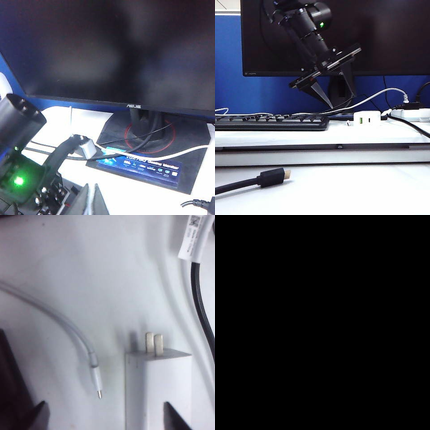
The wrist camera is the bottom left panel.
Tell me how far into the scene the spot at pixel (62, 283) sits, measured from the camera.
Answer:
Roughly 137 mm from the viewpoint.
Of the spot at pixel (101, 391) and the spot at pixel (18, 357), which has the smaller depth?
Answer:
The spot at pixel (18, 357), it seems.
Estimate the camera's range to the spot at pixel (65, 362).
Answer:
142 mm from the camera.
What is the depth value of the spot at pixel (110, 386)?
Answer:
It's about 155 mm away.
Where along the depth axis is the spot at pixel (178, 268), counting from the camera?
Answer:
I'd estimate 170 mm.
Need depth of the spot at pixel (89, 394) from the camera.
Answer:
That's 150 mm.
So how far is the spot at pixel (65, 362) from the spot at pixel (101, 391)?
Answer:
Approximately 36 mm.
